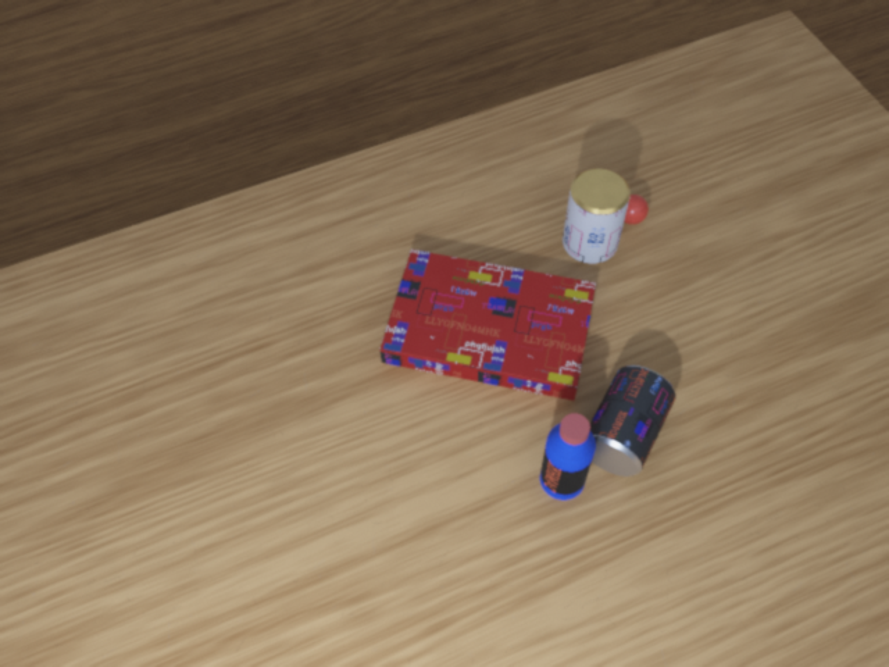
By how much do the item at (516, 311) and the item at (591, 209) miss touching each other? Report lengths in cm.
5.0
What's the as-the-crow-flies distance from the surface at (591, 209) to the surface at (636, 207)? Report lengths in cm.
12.0
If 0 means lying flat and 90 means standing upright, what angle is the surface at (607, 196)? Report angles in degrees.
0
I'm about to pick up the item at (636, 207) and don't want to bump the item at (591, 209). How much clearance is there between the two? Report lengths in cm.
1.4
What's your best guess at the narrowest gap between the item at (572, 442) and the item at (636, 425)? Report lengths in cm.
0.5
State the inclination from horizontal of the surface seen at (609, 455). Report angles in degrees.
90
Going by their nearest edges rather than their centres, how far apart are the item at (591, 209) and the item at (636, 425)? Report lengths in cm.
18.2
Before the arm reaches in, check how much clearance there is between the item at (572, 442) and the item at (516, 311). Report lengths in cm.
7.6
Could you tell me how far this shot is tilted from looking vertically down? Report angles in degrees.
32
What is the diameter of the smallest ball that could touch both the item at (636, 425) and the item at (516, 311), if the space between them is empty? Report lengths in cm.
3.2
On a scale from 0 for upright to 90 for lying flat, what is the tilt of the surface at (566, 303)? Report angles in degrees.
90
